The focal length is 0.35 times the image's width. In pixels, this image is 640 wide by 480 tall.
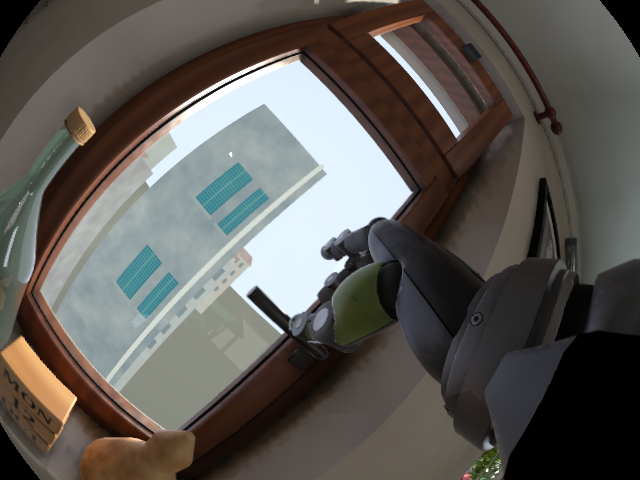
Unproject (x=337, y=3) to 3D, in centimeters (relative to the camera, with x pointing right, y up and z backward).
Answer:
(3.7, 50.3, -27.8)

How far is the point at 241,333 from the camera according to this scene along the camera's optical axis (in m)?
34.357

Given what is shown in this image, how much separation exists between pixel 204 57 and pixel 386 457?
23.89 inches

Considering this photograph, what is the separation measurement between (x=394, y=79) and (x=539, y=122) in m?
0.778

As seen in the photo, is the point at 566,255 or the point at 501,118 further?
the point at 566,255

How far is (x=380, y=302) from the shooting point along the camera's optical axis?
0.086 metres

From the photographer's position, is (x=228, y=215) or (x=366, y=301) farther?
(x=228, y=215)

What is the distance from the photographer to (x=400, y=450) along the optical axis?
0.173 meters

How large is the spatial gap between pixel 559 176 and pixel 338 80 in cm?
122.5

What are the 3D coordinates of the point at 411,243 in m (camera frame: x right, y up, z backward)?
(0.040, -0.002, -0.092)

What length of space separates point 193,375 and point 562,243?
2007.3 cm

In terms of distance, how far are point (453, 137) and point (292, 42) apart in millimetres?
370

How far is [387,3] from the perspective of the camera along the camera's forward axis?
0.337 metres

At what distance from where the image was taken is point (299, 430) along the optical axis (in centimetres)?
21.2

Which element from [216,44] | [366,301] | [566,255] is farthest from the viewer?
[566,255]

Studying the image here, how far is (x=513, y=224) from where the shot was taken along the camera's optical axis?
26.7 centimetres

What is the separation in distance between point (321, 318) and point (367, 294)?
0.115ft

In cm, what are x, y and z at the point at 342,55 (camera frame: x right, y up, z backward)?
(4.2, 34.8, -31.7)

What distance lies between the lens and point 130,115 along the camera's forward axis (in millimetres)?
190

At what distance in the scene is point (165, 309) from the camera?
396.3 cm

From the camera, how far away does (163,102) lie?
8.18 inches

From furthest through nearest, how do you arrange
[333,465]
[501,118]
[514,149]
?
[501,118]
[514,149]
[333,465]

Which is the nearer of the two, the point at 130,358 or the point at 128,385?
the point at 130,358
